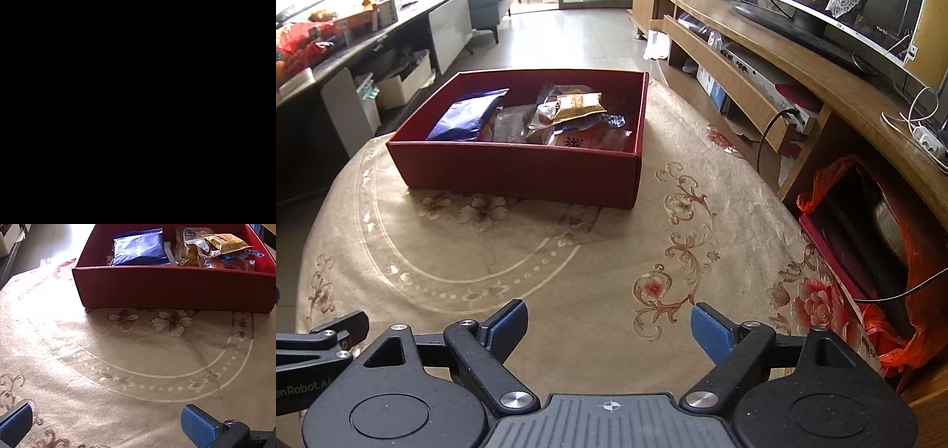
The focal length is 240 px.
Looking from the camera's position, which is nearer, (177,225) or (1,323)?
(1,323)

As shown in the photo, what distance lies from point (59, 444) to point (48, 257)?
978mm

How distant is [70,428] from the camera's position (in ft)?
0.761

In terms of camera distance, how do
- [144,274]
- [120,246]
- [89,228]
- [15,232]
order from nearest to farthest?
[144,274]
[120,246]
[15,232]
[89,228]

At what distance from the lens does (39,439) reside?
0.223 m

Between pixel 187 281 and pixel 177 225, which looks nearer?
pixel 187 281

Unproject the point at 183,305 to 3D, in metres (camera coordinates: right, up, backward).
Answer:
(0.062, 0.041, -0.327)

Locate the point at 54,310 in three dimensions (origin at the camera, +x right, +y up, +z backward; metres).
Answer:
(-0.125, 0.040, -0.349)

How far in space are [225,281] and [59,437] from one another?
0.265 meters

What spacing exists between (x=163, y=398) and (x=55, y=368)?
134 mm

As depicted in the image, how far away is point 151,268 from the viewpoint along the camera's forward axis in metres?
0.287

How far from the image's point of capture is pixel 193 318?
32.5 centimetres

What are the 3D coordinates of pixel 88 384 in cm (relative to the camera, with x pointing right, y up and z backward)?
(-5.5, -5.4, -26.7)

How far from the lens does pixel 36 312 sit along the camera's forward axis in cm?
34.9

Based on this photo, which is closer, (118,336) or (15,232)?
(118,336)

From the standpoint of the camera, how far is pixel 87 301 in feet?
1.099

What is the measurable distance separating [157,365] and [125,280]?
4.47 inches

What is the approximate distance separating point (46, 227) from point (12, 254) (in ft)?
1.902

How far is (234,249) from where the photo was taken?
0.982 ft

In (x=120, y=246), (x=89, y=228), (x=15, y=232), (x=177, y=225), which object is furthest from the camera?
(x=89, y=228)

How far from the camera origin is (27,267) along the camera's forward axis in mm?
967

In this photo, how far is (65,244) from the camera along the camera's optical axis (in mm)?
1098

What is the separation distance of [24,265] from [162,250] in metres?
0.891
